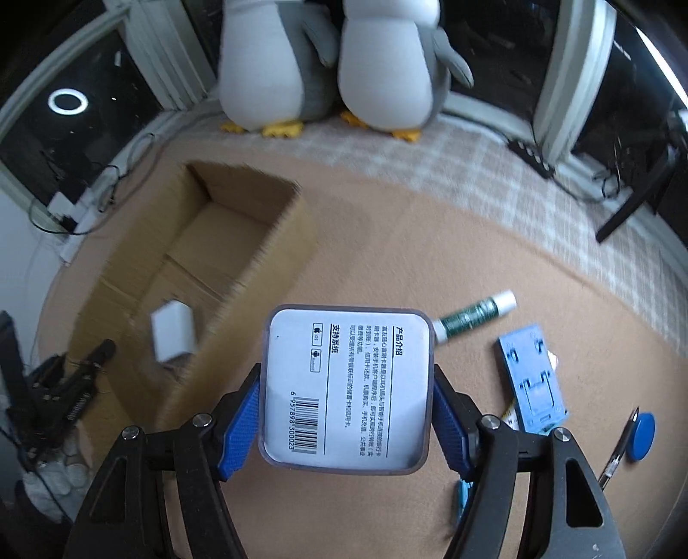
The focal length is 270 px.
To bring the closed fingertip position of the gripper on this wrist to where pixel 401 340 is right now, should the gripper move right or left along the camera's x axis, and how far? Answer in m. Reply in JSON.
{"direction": "right", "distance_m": 0.020}

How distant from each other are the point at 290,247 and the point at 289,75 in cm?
24.2

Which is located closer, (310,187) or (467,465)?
(467,465)

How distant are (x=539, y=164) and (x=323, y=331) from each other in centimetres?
32.5

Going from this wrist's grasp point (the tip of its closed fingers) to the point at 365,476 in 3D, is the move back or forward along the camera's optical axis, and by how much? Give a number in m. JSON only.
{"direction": "forward", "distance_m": 0.027}

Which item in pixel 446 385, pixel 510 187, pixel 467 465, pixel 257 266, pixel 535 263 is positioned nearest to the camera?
pixel 467 465

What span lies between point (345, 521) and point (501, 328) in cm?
18.9

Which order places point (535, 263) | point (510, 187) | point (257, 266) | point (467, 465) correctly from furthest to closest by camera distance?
point (510, 187) > point (535, 263) > point (257, 266) > point (467, 465)

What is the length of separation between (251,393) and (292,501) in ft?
0.433

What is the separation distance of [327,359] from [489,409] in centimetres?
14.0

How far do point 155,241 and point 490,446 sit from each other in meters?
0.315

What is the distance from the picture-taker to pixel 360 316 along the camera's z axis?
100mm

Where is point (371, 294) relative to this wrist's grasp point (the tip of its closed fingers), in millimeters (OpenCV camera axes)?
(19, -39, 75)

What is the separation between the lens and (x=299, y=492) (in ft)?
0.512

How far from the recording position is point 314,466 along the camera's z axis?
86mm

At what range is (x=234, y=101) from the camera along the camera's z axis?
0.265m

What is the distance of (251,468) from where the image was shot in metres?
0.166

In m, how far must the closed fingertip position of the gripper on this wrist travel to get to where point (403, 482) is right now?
0.104

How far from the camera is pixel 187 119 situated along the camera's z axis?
40.4cm

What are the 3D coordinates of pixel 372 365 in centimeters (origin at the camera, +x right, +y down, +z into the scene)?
(1.0, 2.5, 9.4)

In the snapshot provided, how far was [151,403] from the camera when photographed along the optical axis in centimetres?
18.7

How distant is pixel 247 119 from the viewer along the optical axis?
0.289 metres

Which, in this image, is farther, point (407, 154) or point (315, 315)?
point (407, 154)

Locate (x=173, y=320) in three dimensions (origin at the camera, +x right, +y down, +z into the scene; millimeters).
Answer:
(-146, 19, 189)

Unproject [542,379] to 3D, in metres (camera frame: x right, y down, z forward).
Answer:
(0.143, 0.059, 0.146)

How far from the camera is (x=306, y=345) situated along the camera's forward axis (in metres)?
0.099

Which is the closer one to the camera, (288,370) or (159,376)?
(288,370)
